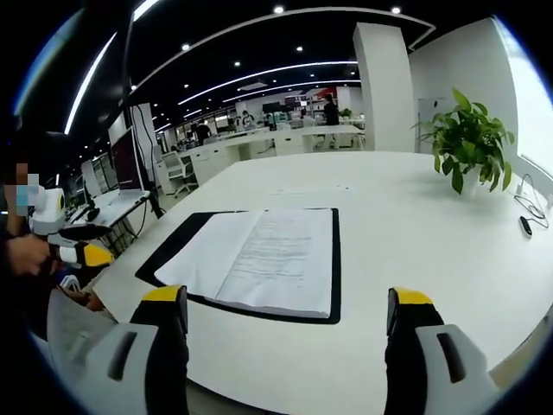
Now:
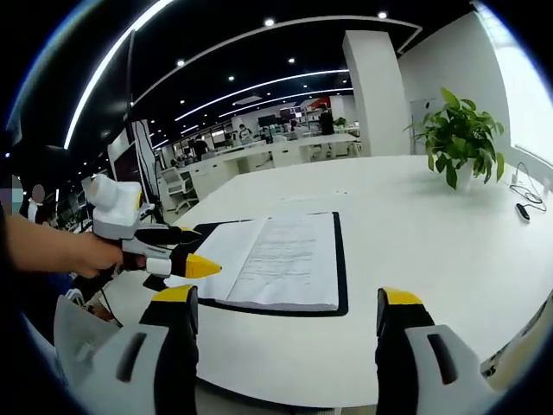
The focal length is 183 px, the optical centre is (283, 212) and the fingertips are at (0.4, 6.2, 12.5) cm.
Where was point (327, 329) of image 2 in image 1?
[320, 337]
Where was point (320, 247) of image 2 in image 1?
[316, 247]
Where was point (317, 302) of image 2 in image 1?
[308, 309]
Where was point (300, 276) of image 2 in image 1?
[292, 277]
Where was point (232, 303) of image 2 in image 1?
[221, 302]
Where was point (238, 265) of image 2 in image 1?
[229, 261]
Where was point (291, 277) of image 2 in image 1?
[283, 279]
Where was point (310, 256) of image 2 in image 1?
[304, 256]
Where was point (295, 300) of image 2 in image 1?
[286, 304]
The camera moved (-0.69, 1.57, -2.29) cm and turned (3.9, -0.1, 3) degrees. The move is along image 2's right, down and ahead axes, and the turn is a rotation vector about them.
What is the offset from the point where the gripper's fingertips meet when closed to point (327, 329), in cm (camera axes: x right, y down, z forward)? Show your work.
Match in image 1: (320, 337)
Lens distortion: too large to triangulate
Depth: about 21.0 cm
Right of the camera: about 6.1 cm
Down from the camera: about 16.3 cm
Offset = (right, down, depth) - fingertips = (6.1, 16.3, 21.0) - (0.4, 6.2, 12.5) = (5.7, 10.1, 8.5) cm
Is that point where the fingertips would close? no
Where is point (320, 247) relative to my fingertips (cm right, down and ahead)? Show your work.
Match in image 1: (316, 247)
Lens distortion: small
Without the rotation = (316, 247) rotated by (-3.9, 0.1, -3) degrees = (319, 258)
Shift in y = 258 - 247 = 11 px
Pixels from centre = 258 - 212 = 46 px
Depth = (focal length * move down - pixels from centre * move ahead) / shift = (183 * 1.57 - 46 * (-2.29)) / 11 = (287.31 - (-105.34)) / 11 = 392.65 / 11 = 35.7 cm
Right of the camera: about 7.4 cm
Down from the camera: about 7.1 cm
Offset = (right, down, depth) - fingertips = (7.4, 7.1, 35.7) - (0.4, 6.2, 12.5) = (7.0, 0.9, 23.2) cm
Is that point where the fingertips would close? no
